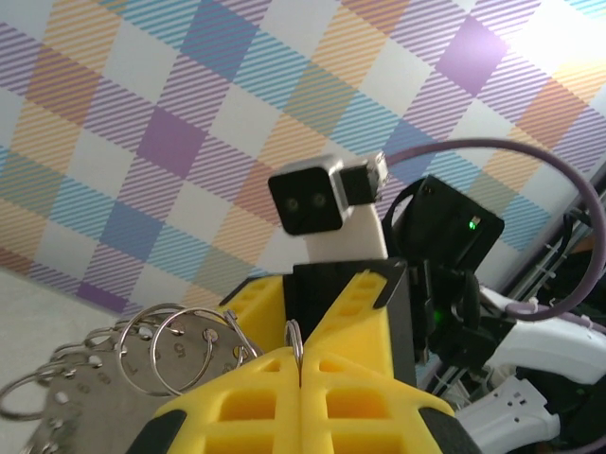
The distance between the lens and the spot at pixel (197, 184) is 0.629m.
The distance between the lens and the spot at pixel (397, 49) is 0.570m.
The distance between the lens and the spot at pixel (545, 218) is 0.696m.
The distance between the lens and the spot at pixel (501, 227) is 0.271m.
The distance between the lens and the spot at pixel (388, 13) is 0.550m.
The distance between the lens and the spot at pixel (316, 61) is 0.569m.
